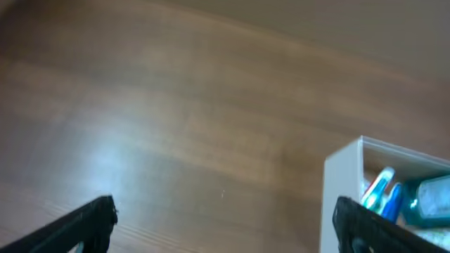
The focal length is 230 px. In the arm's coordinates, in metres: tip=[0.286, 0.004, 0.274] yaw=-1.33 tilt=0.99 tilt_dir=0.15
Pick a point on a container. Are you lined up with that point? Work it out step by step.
Container: at (339, 177)
Spot straight below the gripper: (197, 243)
Gap right in the picture ≈ 0.218 m
Gap up in the picture ≈ 0.095 m
Picture right, in the arm's axes = (cos(yaw), sin(yaw)) = (cos(-1.33), sin(-1.33)) = (0.238, -0.971)
Picture up, in the arm's axes = (-sin(yaw), cos(yaw)) = (0.971, 0.238)
Move = gap right × picture right + gap up × picture up = 0.218 × (0.238, -0.971) + 0.095 × (0.971, 0.238) = (0.144, -0.189) m
New position = tip + move = (0.286, 0.004) + (0.144, -0.189) = (0.430, -0.185) m
Distance to move = √(0.144² + (-0.189)²) = 0.238 m
Lined up (within 0.02 m)? 0.238 ≥ 0.02, so no
